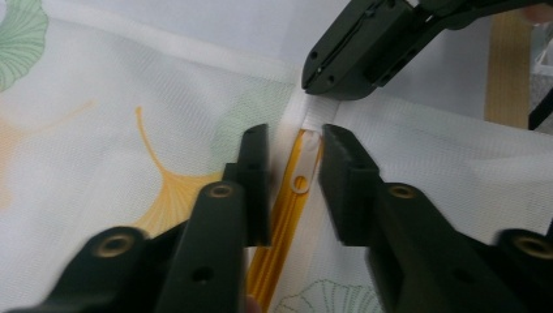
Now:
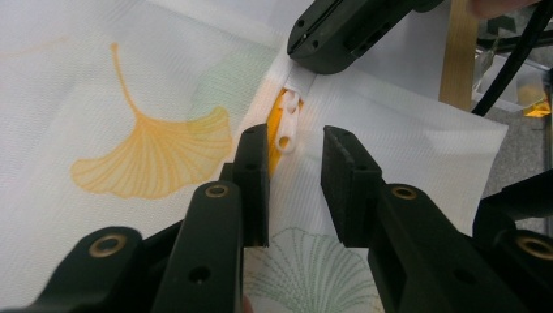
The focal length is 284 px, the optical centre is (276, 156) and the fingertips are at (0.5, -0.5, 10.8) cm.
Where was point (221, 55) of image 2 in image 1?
[236, 98]
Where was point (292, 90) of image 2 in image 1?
[311, 130]
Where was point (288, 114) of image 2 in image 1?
[306, 153]
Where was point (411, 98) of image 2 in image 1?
[450, 121]
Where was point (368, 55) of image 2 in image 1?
[397, 79]
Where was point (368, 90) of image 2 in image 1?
[398, 116]
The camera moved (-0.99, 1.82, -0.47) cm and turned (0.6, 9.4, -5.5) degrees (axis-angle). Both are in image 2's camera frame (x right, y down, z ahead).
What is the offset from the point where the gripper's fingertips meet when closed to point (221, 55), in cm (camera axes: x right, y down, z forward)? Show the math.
Match in image 1: (236, 98)
Lens distortion: small
With the camera's turn undone = (236, 98) rotated by (-0.6, -9.4, 5.5) degrees = (193, 93)
Disparity in y = 93 - 55 = 38 px
Pixels from centre = 93 - 156 = -63 px
Depth = (focal length * move down - pixels from centre * move ahead) / disparity = (284 * 1.82 - (-63) * (-0.47)) / 38 = (516.88 - 29.61) / 38 = 487.27 / 38 = 12.8 cm
Right of the camera = (x - centre x) * depth / focal length = (221 - 276) * 12.8 / 284 = -2.5 cm
Down from the camera = (y - centre y) * depth / focal length = (55 - 156) * 12.8 / 284 = -4.6 cm
Offset = (right, down, depth) - fingertips = (-2.5, -4.6, 12.8) - (0.5, -0.5, 10.8) = (-3.0, -4.1, 2.0) cm
If I closed now, would that point be between the fingertips? no
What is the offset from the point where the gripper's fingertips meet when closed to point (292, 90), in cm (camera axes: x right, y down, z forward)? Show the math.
Match in image 1: (311, 130)
Lens distortion: small
With the camera's turn undone = (311, 130) rotated by (-0.6, -9.4, 5.5) degrees = (266, 134)
Disparity in y = 134 - 90 = 44 px
Pixels from centre = 134 - 156 = -22 px
Depth = (focal length * move down - pixels from centre * move ahead) / disparity = (284 * 1.82 - (-22) * (-0.47)) / 44 = (516.88 - 10.34) / 44 = 506.54 / 44 = 11.5 cm
Right of the camera = (x - centre x) * depth / focal length = (292 - 276) * 11.5 / 284 = 0.6 cm
Down from the camera = (y - centre y) * depth / focal length = (90 - 156) * 11.5 / 284 = -2.7 cm
Offset = (right, down, depth) - fingertips = (0.6, -2.7, 11.5) - (0.5, -0.5, 10.8) = (0.1, -2.2, 0.7) cm
If I closed now, would that point be between the fingertips? no
